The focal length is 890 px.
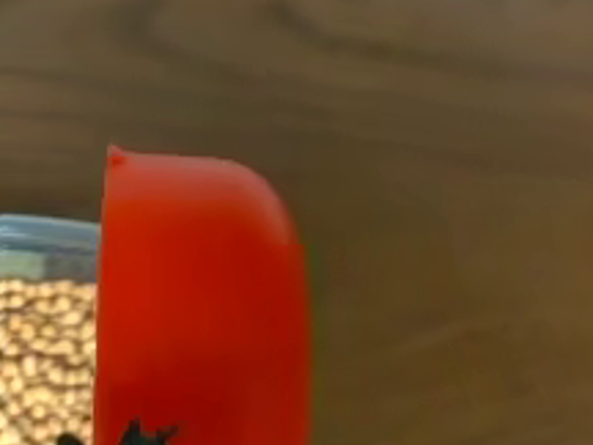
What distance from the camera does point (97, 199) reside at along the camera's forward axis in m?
0.388

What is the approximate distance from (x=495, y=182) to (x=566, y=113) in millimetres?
59

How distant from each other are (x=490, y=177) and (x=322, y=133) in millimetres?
81

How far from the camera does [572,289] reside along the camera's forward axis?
0.435m

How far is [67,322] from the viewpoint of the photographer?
31.2cm

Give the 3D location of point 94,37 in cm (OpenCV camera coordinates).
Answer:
(-9.7, -9.0, 42.2)

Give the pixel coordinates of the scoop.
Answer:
(204,336)

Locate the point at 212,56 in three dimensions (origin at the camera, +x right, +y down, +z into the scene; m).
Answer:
(-0.041, -0.081, 0.435)

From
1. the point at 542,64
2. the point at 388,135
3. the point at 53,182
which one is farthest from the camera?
the point at 542,64

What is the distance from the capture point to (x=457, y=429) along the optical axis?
15.43 inches

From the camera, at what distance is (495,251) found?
43.2 cm

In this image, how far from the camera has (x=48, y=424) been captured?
0.293 m

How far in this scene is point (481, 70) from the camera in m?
0.474

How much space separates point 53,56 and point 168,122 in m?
0.064

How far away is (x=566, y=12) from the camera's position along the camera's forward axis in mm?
505

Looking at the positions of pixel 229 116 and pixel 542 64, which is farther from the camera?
pixel 542 64

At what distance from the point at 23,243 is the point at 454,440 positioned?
0.645ft

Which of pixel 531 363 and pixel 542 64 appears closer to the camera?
pixel 531 363
